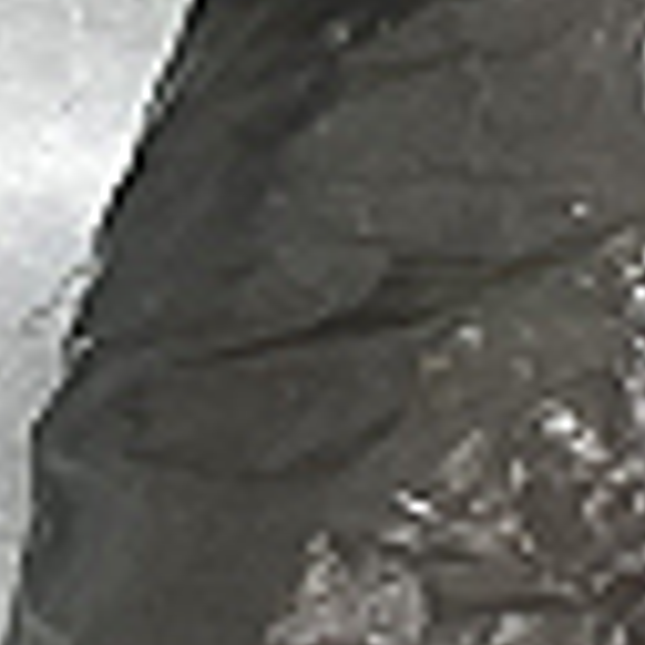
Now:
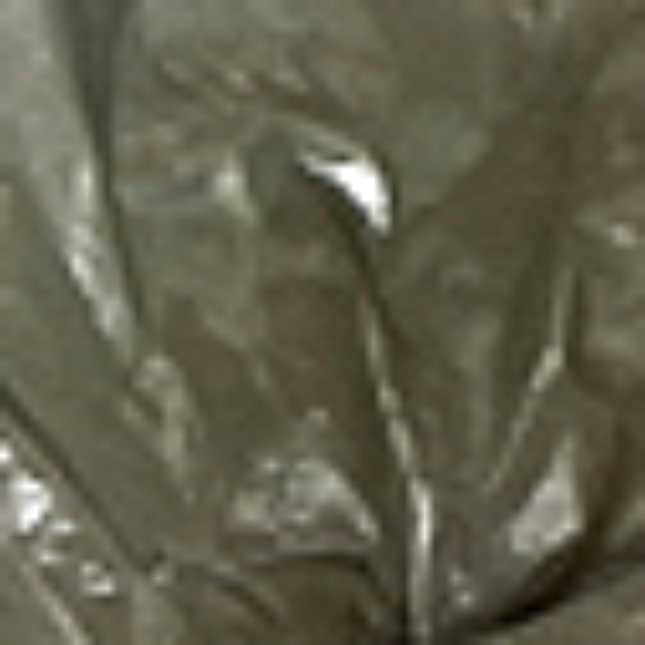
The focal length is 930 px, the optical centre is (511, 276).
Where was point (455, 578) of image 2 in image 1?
out of view
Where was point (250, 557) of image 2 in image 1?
out of view
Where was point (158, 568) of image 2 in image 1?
out of view
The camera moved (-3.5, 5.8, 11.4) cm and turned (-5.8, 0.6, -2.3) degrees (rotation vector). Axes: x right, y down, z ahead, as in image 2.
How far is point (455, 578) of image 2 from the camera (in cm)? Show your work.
Match in image 1: out of view, so can't triangulate
Depth by eye ~ 11.3 cm
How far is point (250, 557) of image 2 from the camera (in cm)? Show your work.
Match in image 1: out of view, so can't triangulate
Depth by eye ~ 11.4 cm
